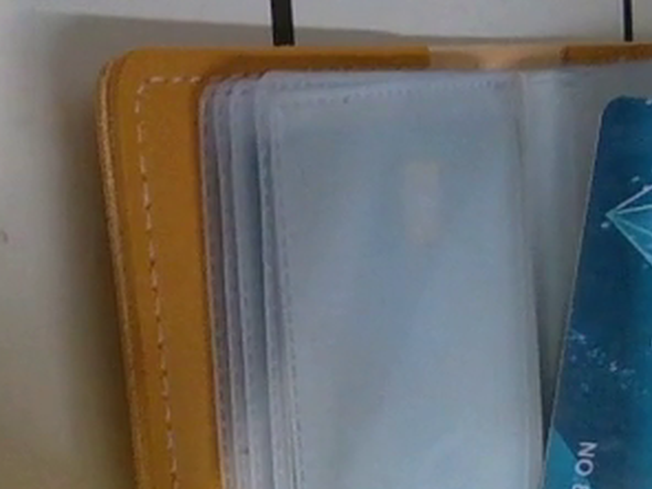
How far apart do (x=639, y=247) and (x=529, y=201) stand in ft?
0.07

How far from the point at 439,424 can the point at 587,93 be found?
66 mm

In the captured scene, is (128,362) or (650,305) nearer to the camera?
(128,362)

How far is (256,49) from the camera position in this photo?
104mm

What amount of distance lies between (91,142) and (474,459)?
0.237 ft

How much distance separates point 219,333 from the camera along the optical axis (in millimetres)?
95

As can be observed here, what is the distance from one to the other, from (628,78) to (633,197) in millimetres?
32

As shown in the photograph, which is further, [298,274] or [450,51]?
[450,51]

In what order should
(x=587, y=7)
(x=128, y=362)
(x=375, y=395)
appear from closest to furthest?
1. (x=128, y=362)
2. (x=375, y=395)
3. (x=587, y=7)

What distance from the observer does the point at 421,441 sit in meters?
0.12

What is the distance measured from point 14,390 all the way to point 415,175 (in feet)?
0.19

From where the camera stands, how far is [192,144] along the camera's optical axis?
0.09 m

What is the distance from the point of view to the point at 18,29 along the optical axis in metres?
0.09

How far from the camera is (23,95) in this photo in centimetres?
8.7

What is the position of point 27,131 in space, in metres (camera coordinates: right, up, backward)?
(-0.031, 0.012, -0.088)

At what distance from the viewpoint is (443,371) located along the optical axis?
12.3 centimetres

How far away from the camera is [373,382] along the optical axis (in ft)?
0.37

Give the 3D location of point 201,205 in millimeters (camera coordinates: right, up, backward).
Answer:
(-14, 4, -94)

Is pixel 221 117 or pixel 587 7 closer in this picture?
pixel 221 117

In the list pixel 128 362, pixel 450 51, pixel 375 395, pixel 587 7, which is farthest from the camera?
pixel 587 7

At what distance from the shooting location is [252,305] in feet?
0.32

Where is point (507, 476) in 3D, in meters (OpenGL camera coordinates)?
(0.027, -0.035, -0.135)

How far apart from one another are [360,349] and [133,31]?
1.84 inches
